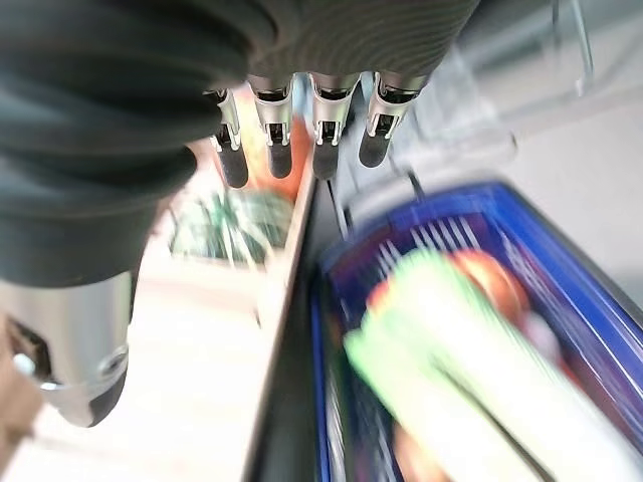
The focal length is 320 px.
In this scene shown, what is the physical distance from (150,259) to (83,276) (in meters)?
0.498

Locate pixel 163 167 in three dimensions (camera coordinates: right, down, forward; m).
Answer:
(-0.026, -0.016, 0.058)

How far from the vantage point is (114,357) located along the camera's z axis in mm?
71

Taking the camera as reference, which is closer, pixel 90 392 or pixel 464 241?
pixel 90 392

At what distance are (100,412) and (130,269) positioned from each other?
1.57 inches

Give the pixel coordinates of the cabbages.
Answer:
(472, 351)

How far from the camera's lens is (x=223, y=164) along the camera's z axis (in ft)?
0.513

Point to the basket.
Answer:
(563, 252)

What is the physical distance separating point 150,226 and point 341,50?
0.186 ft

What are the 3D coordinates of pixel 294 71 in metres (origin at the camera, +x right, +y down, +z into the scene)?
(-0.003, -0.045, 0.078)

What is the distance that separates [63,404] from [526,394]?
9.94 inches

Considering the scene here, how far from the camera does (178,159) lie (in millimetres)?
61

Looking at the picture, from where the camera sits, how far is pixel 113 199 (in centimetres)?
5.1

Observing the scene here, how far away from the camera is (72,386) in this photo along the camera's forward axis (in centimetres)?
6.6

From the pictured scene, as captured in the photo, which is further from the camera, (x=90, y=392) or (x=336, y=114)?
(x=336, y=114)

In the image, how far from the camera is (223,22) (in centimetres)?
5.1

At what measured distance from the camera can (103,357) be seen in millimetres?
68

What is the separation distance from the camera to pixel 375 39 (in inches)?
2.75

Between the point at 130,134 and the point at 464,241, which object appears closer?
the point at 130,134
